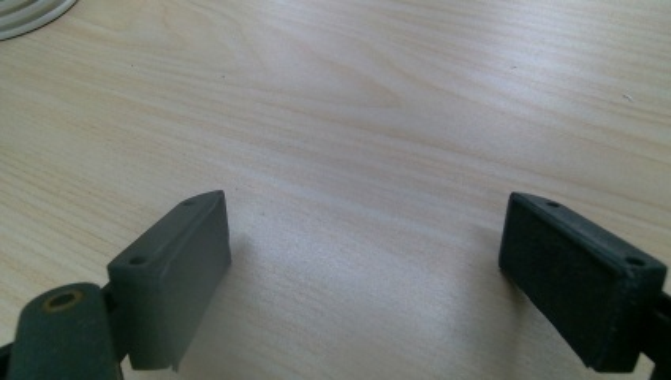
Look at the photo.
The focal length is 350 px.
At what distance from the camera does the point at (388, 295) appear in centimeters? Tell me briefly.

Approximately 9.9 centimetres.

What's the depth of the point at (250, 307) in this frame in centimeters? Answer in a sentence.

It's roughly 9.7 centimetres from the lens.

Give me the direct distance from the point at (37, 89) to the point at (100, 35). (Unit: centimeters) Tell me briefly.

Looks like 3.5 centimetres.

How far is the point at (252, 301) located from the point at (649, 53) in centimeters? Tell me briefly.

Around 18.9 centimetres.

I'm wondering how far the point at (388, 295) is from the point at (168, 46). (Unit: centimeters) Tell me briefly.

13.7 centimetres

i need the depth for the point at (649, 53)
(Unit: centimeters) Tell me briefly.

Maybe 14.7 centimetres.

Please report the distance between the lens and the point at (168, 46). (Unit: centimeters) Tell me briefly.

Roughly 14.8 centimetres from the viewpoint.

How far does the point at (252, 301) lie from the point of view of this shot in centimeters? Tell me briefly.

Estimated at 9.8 centimetres.

